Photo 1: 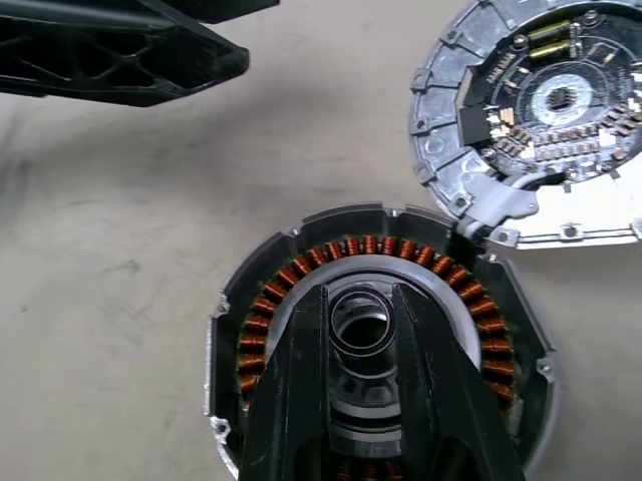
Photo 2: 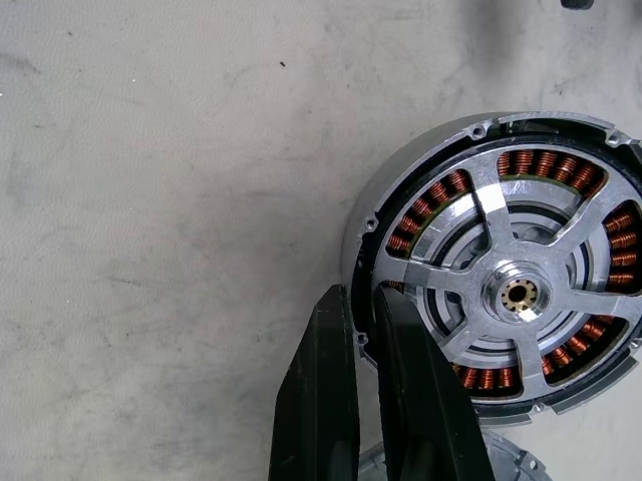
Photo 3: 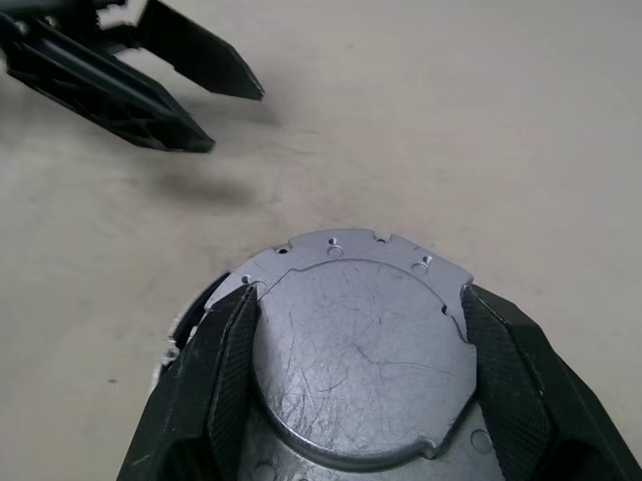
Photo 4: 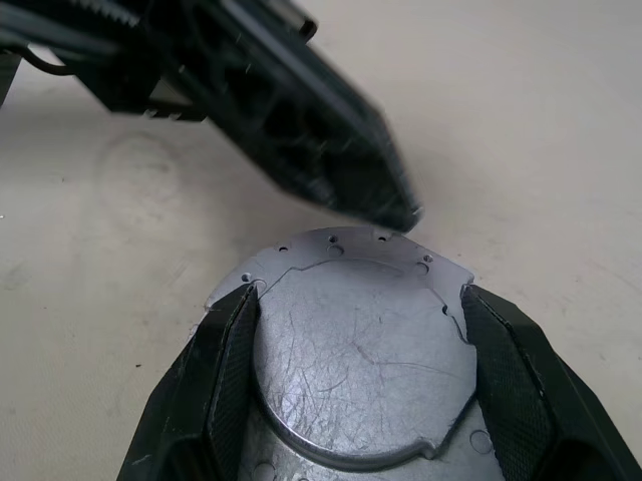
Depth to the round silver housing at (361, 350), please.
9.3 centimetres
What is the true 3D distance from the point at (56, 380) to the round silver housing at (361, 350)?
9.6 centimetres
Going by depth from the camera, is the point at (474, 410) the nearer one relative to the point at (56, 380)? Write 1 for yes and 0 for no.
1
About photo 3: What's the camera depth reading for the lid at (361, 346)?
9.5 centimetres
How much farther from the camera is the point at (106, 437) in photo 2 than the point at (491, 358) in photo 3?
3.6 centimetres
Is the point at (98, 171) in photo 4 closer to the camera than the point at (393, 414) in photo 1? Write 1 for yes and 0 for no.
0
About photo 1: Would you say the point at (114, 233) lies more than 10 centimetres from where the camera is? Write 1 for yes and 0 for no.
1
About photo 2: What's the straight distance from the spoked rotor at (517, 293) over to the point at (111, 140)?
11.2 centimetres
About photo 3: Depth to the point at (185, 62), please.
21.1 centimetres
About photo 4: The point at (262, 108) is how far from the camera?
8.8 centimetres
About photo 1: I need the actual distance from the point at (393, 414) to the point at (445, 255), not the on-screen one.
4.8 centimetres
